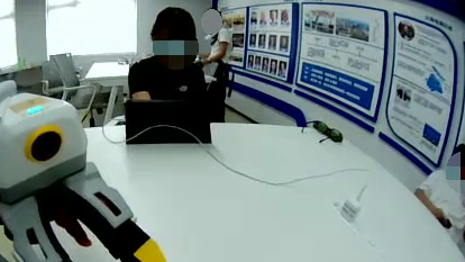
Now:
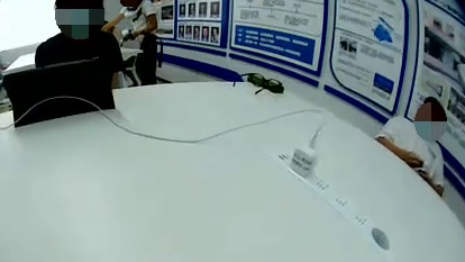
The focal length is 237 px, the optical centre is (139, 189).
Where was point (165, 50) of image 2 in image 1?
[236, 78]
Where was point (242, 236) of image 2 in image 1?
[304, 257]
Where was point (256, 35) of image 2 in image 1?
[321, 74]
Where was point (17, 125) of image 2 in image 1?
[128, 143]
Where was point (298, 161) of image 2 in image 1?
[346, 209]
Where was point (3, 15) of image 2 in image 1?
[79, 20]
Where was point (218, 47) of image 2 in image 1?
[284, 82]
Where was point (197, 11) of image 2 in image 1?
[266, 43]
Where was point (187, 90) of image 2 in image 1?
[264, 133]
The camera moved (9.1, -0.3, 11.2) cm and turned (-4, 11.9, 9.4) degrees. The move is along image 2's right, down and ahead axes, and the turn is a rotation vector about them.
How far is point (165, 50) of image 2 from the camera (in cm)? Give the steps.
Same point in image 1: (236, 78)
Lens distortion: too large to triangulate
Depth ~ 352.9 cm
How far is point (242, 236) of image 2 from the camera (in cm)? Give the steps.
Same point in image 1: (304, 257)
Lens distortion: too large to triangulate
Depth ~ 21.4 cm
